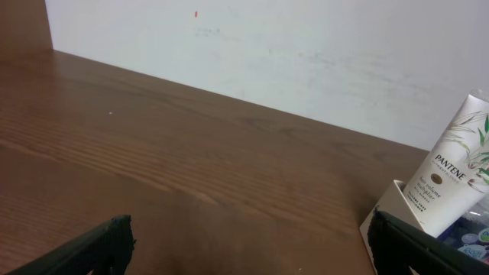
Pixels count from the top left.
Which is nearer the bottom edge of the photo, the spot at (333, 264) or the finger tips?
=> The spot at (333, 264) is closer to the bottom edge than the finger tips.
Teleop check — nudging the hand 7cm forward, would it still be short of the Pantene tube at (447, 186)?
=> yes
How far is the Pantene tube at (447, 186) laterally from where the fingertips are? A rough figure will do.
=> The left/right gap between the gripper fingers and the Pantene tube at (447, 186) measures 7in right.
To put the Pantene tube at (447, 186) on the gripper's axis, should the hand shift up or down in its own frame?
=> For pointing at the Pantene tube at (447, 186), the required vertical shift in the gripper's own frame is down.
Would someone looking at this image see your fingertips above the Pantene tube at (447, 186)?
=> No.
